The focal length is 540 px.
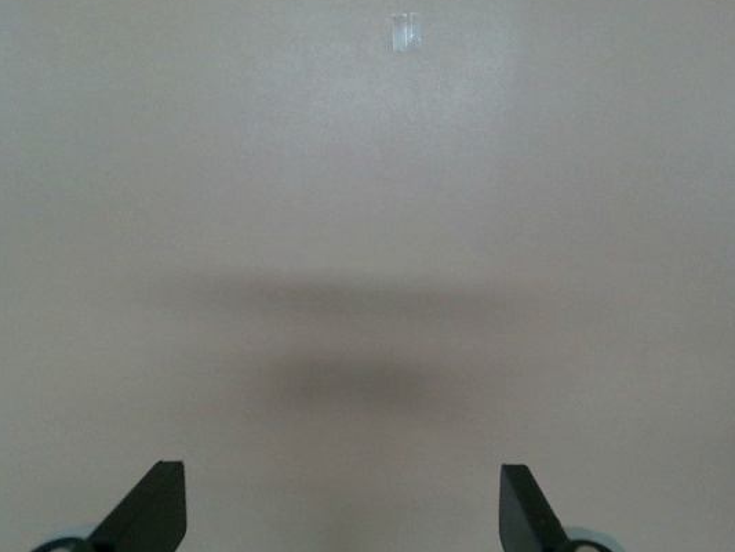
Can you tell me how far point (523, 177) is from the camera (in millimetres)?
464

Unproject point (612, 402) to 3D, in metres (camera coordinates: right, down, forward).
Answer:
(0.234, 0.121, 0.504)

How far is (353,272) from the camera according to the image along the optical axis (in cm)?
48.4

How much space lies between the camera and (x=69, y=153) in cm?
46.7

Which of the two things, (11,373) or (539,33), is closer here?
(539,33)

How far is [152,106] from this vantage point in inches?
18.04

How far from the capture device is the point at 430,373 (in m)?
0.502

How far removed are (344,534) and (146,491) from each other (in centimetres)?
45.8

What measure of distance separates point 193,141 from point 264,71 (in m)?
0.086

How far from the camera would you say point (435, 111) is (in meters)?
0.454

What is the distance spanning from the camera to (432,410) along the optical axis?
50.9cm

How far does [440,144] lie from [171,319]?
29.0 centimetres

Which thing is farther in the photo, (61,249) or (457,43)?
(61,249)

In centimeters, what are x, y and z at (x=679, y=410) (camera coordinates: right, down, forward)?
(29.9, 12.9, 50.5)

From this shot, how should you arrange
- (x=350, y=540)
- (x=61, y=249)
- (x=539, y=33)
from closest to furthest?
1. (x=539, y=33)
2. (x=61, y=249)
3. (x=350, y=540)

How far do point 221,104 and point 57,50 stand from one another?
0.471ft

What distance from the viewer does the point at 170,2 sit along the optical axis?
1.447 feet

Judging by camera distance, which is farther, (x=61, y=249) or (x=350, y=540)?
(x=350, y=540)

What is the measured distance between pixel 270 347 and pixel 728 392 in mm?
437

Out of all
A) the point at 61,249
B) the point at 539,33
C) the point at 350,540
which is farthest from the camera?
the point at 350,540

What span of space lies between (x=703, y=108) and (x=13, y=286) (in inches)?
24.98

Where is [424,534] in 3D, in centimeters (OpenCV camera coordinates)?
(5.7, 26.1, 53.7)

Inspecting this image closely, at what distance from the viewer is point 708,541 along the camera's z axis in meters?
0.532
